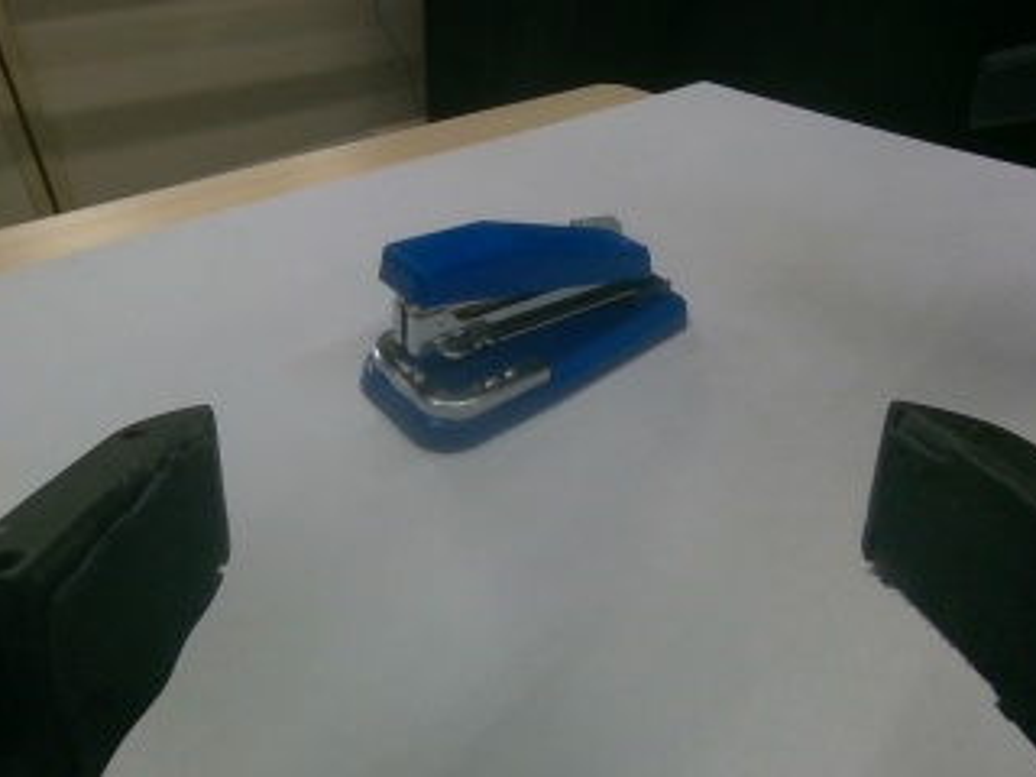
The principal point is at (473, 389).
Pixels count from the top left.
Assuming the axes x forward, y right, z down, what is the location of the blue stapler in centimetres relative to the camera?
(25.1, 2.1, -3.2)

